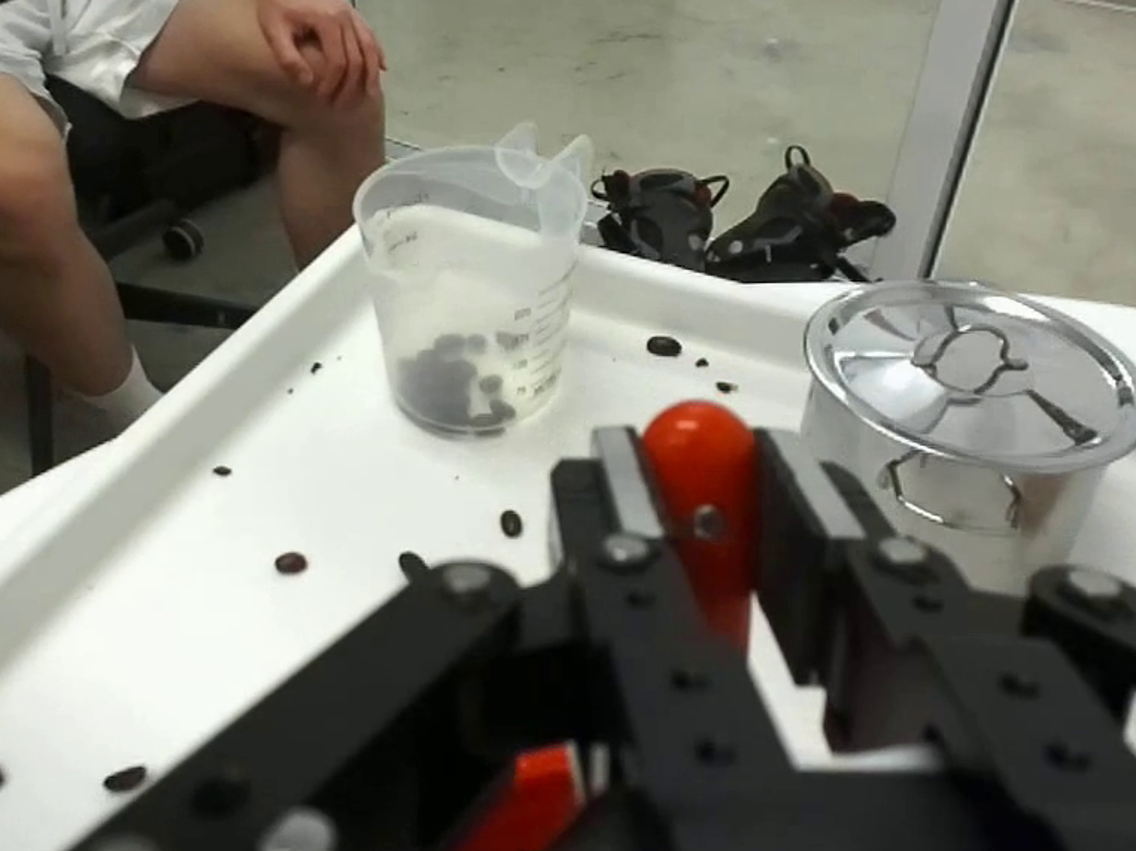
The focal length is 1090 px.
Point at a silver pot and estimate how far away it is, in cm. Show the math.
Position in the image: (977, 401)
Endpoints: (814, 317), (1092, 495)
Size in the image = √((1092 − 814)² + (495 − 317)²) = 330 px
Real size ≈ 9.4 cm
Depth = focal length × real size ÷ size in the image = 1090 × 9.4 ÷ 330 = 31.0 cm
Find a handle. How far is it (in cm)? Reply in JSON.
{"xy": [890, 471], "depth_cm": 31.6}
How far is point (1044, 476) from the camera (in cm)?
29.8
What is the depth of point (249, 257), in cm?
175.1
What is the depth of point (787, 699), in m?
0.32
